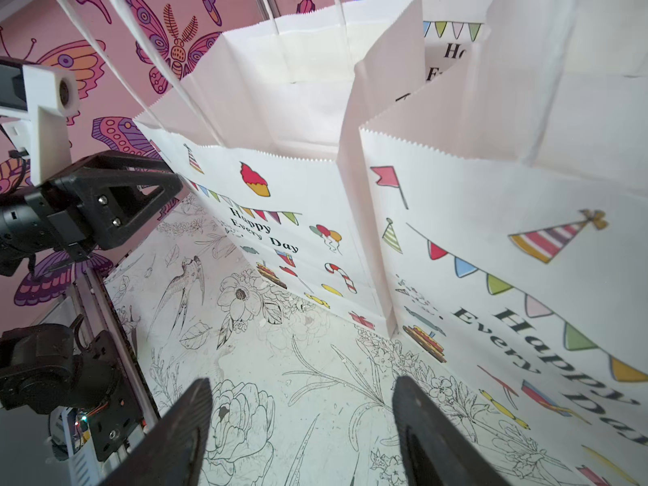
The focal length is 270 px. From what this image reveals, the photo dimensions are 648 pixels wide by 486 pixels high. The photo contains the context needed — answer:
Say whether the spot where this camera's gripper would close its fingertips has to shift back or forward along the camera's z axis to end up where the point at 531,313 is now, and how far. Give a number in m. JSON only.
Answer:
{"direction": "forward", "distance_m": 0.036}

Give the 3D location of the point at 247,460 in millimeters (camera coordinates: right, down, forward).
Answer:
(-90, 234, 312)

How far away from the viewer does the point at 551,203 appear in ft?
0.298

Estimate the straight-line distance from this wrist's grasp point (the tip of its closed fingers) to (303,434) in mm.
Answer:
264

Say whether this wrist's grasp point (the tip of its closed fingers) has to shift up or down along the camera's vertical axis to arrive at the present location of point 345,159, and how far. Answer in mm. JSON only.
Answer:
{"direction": "up", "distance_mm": 87}

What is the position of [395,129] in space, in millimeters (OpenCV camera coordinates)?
(30, -45, 117)

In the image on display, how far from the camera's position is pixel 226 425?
338mm

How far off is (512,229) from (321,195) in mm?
88

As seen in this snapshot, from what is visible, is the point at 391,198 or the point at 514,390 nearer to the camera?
the point at 391,198

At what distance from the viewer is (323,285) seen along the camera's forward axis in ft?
0.977

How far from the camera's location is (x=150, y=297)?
0.494 m

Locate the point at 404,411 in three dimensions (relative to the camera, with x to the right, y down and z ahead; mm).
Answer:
(25, 49, 88)

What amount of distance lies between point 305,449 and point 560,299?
290 millimetres

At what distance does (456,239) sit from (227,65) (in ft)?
0.860

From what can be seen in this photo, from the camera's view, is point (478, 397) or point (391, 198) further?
point (478, 397)

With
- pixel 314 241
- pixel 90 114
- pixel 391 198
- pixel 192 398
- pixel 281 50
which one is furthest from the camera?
pixel 90 114

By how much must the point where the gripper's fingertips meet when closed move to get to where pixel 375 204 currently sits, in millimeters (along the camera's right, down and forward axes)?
(35, -69, 55)

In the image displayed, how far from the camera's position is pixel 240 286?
1.452 feet

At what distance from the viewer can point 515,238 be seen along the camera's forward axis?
0.108m

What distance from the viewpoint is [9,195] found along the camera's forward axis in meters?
0.214

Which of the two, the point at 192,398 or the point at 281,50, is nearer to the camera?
the point at 192,398

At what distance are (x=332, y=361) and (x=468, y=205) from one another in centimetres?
27.9

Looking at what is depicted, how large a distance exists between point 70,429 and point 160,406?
0.150 meters

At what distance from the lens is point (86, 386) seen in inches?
14.31

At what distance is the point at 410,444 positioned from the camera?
8.6 cm

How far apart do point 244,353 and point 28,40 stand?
23.62 inches

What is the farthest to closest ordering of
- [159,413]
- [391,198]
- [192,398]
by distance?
1. [159,413]
2. [391,198]
3. [192,398]
